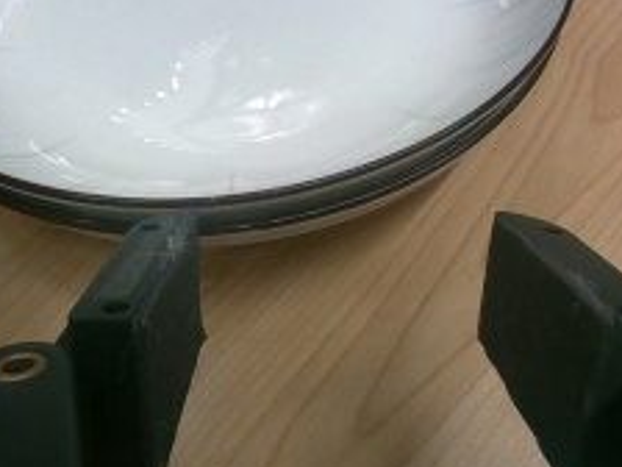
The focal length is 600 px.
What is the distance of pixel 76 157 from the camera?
0.143m

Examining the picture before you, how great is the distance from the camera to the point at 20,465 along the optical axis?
1.99 inches

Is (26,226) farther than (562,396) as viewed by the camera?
Yes

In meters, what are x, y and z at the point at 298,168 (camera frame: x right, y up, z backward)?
(-0.003, 0.015, -0.143)

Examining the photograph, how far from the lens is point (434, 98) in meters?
0.149

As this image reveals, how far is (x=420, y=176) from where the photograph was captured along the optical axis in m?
0.121

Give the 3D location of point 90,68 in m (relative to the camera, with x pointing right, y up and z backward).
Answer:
(-0.062, 0.046, -0.167)

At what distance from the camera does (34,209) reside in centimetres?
11.5

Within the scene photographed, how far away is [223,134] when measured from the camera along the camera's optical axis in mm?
154

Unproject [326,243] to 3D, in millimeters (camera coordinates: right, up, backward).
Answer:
(4, -2, -149)

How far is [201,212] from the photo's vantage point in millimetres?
109

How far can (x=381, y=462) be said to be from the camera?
0.121 metres

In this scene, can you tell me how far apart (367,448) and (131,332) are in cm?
7.2

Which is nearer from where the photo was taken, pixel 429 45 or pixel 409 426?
pixel 409 426

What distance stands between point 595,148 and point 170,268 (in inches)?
5.06

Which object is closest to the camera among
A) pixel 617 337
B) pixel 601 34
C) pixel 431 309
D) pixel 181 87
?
pixel 617 337

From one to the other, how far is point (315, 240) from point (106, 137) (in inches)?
2.30

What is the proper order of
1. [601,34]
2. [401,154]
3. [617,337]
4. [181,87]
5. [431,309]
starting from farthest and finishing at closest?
[601,34]
[181,87]
[431,309]
[401,154]
[617,337]

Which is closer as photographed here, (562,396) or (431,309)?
(562,396)

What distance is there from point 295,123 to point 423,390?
0.073 meters

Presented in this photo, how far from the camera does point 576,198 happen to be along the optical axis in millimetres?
154

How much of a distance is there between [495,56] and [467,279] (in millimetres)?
54
